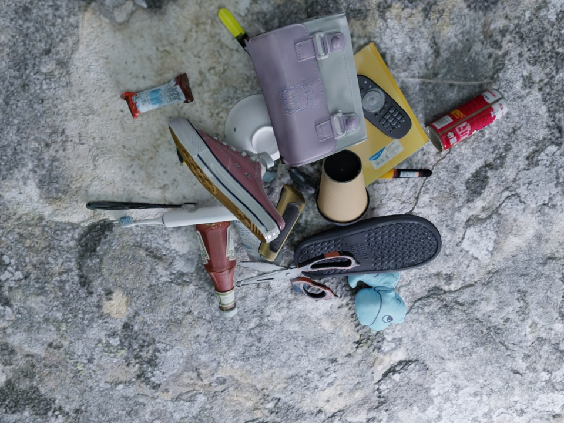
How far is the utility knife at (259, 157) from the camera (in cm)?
89.7
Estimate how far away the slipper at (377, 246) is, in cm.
99.7
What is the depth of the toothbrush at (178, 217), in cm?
88.6
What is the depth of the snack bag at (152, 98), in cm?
81.8
